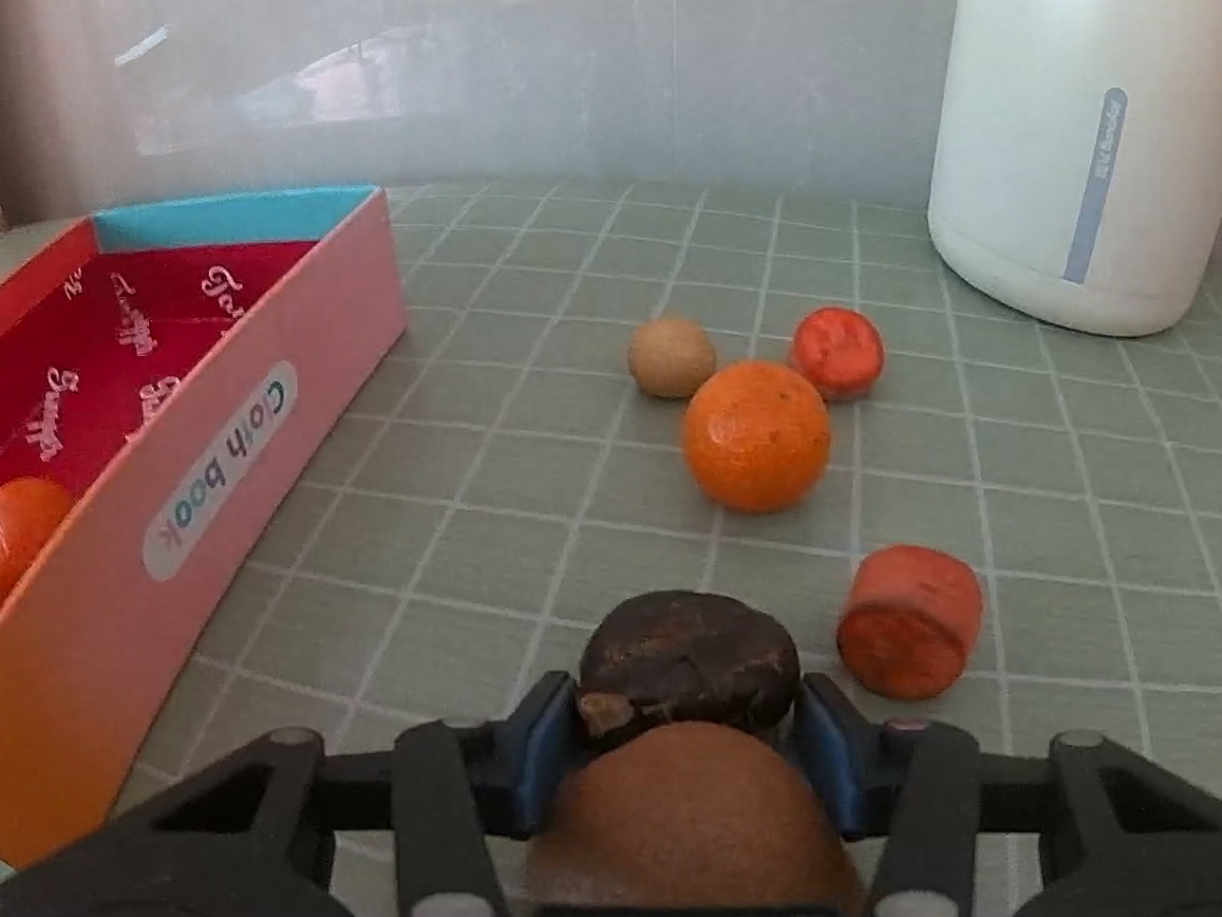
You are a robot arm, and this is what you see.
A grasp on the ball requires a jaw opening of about 2.8 cm.
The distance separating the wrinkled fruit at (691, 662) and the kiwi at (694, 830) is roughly 3.3 cm.
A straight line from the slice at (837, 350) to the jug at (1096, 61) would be 14.2 cm long.
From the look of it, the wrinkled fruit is 11.8 cm from the camera.
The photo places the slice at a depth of 23.8 cm.
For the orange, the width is 3.8 cm.
